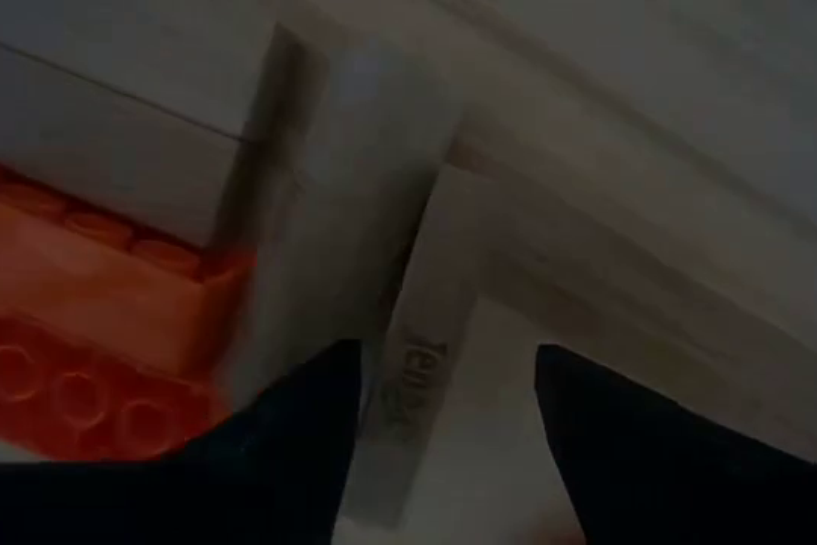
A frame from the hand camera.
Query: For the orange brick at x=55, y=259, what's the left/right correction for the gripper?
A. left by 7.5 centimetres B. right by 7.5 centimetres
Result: A
